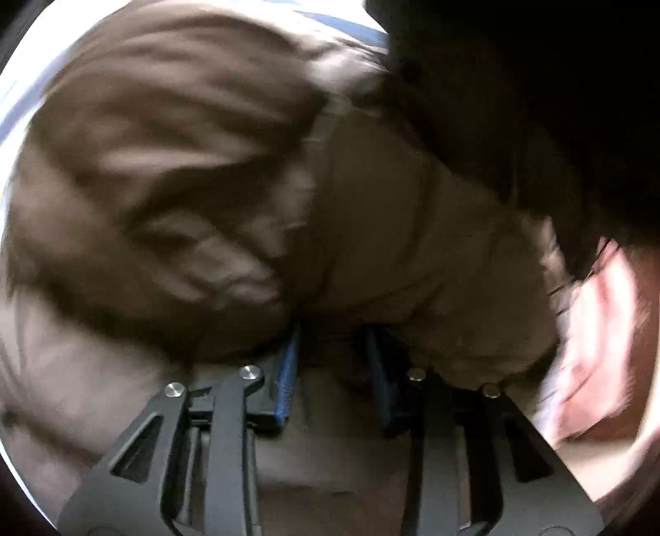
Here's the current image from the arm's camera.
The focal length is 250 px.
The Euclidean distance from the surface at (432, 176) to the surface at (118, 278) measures twelve centimetres.
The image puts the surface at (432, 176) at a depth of nine centimetres.
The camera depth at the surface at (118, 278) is six centimetres.
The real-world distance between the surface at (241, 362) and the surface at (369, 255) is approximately six centimetres.
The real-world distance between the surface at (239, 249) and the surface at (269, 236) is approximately one centimetre.
